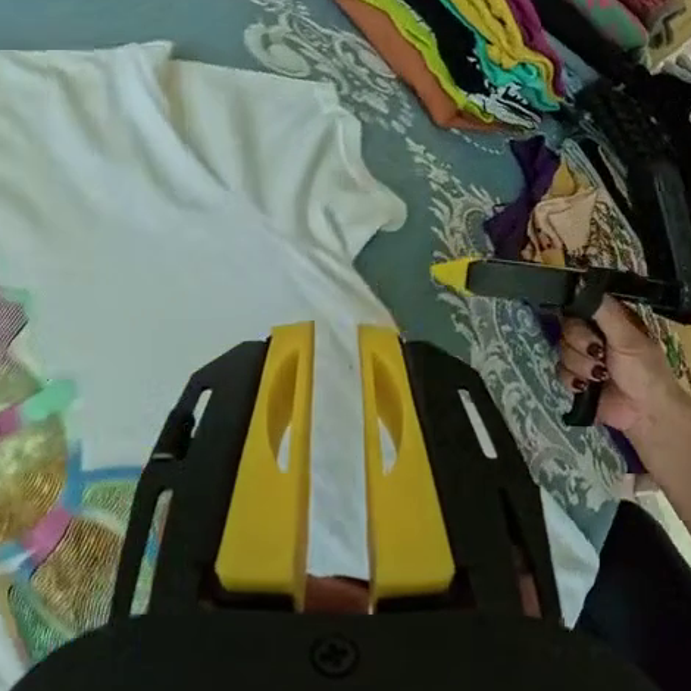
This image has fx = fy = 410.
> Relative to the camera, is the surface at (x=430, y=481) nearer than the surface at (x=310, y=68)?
Yep.
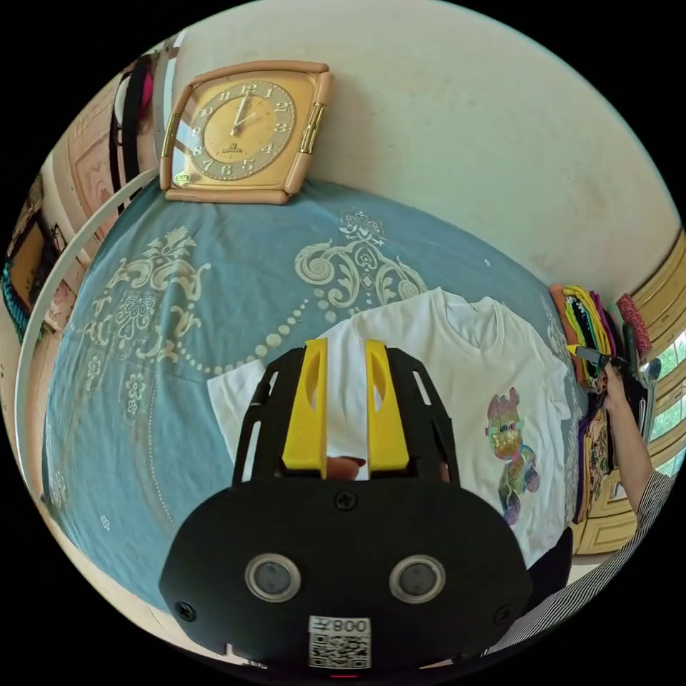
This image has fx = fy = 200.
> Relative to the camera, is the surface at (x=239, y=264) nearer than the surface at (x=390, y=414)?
Nope.
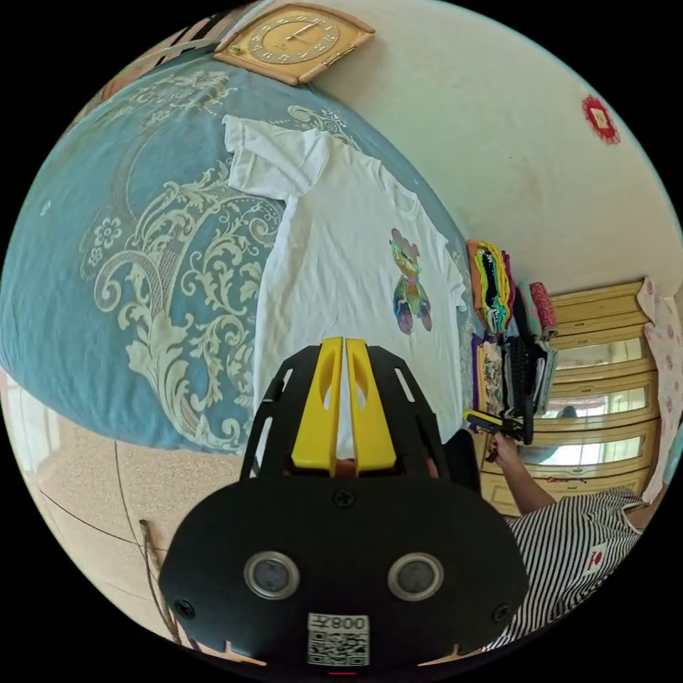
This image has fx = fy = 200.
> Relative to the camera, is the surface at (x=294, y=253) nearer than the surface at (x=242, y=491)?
Nope.
